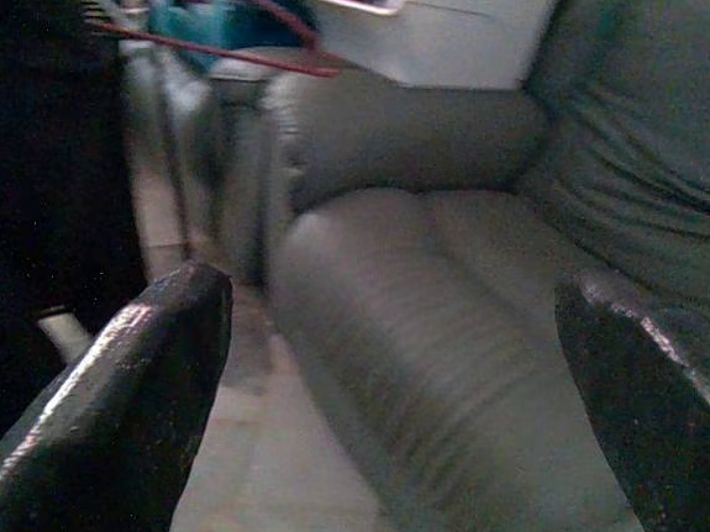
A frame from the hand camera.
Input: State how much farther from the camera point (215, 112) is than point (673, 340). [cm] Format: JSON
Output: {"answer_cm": 84.2}
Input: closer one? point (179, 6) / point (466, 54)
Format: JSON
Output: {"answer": "point (466, 54)"}
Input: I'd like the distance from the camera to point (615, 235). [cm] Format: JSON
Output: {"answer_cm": 81.3}
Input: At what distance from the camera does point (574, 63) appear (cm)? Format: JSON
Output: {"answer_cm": 93.5}
